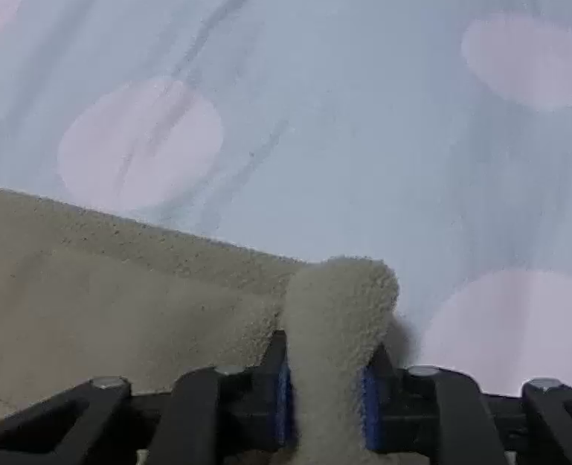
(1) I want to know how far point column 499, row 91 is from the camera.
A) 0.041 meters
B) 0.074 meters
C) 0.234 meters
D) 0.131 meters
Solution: C
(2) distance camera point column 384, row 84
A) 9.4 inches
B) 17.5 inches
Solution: A
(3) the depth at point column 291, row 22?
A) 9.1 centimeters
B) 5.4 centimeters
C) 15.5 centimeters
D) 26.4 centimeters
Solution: D
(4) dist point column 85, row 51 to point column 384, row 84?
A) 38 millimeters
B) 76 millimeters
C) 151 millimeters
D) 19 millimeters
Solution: C
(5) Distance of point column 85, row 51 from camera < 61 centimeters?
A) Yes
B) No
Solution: A
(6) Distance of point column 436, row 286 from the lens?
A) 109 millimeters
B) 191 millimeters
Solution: B
